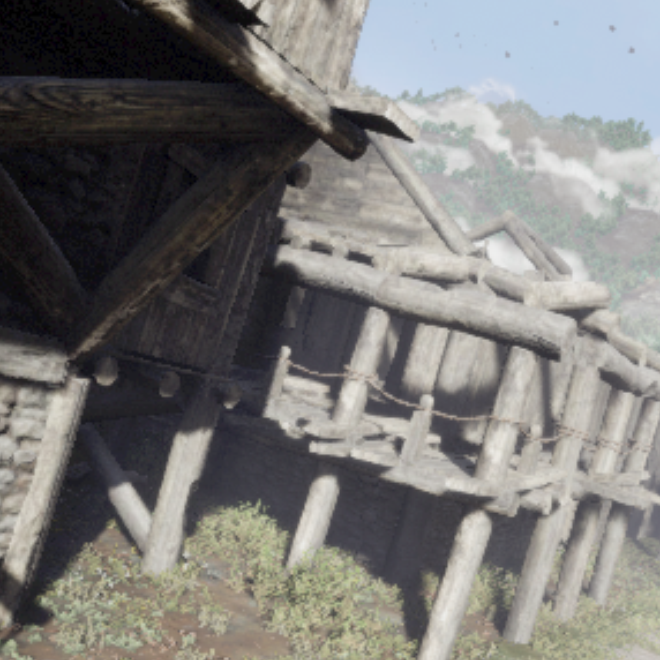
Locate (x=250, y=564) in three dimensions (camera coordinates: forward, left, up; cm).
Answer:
(1078, 114, -350)

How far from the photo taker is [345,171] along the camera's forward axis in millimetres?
14754

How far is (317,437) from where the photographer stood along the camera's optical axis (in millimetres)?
10649

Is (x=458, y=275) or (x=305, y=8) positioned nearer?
(x=305, y=8)

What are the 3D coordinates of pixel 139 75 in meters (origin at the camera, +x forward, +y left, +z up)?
(7.04, 1.60, 2.16)

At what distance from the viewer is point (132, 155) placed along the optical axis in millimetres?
7512

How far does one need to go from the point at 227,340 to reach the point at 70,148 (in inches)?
122

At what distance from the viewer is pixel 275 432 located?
11149 millimetres

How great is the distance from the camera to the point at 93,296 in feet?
23.3

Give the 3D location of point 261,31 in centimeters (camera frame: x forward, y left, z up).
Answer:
(536, 41, 196)

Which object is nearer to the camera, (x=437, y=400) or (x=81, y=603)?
(x=81, y=603)

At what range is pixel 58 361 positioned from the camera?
7.30 meters

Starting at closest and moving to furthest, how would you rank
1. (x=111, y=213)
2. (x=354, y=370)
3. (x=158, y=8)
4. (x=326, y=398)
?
(x=158, y=8)
(x=111, y=213)
(x=354, y=370)
(x=326, y=398)

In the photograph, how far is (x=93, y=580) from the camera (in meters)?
9.04

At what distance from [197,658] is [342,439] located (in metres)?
3.61

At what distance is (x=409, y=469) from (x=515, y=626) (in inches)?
132

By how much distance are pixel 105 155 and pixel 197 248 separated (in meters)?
1.36

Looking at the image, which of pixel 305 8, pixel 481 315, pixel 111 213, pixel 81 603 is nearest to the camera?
pixel 305 8

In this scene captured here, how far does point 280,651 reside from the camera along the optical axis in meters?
8.47

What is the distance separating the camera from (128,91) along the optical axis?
5465 mm

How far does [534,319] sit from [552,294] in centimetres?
44

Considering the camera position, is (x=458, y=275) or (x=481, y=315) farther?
(x=458, y=275)

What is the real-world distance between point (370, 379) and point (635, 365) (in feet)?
18.5
